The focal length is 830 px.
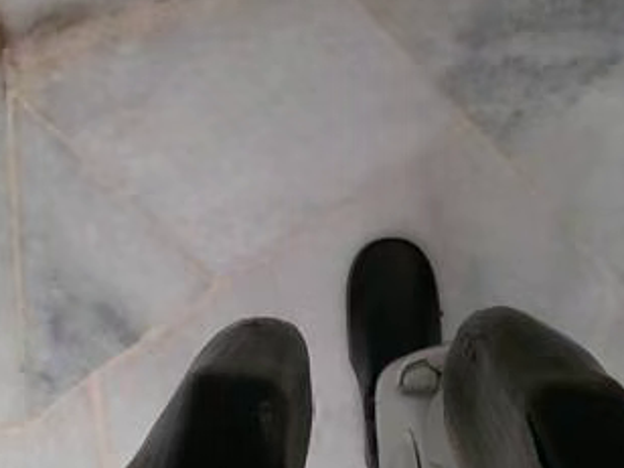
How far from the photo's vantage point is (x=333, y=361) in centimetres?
65.3

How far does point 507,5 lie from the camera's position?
646 millimetres

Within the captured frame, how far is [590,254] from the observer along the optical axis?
25.31 inches

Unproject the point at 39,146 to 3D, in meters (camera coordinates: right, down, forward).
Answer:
(-0.218, -0.069, 0.666)

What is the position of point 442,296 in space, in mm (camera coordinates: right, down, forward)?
(103, 50, 650)

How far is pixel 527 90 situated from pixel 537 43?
0.04m

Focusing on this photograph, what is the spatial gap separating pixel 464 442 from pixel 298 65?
0.58 metres

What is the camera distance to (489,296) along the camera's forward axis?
0.65m

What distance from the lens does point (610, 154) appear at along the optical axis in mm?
642

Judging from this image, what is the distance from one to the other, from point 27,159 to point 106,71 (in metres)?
0.09

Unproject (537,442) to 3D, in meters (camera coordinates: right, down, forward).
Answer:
(0.019, 0.018, 0.069)

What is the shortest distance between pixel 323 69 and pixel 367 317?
196 mm

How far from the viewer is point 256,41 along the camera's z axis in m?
0.66

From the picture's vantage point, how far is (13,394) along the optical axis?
0.67 m

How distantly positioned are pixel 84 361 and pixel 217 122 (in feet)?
0.72

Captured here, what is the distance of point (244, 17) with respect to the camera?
65.6cm

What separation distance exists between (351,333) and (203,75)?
233 mm

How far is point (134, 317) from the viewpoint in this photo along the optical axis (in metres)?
0.66
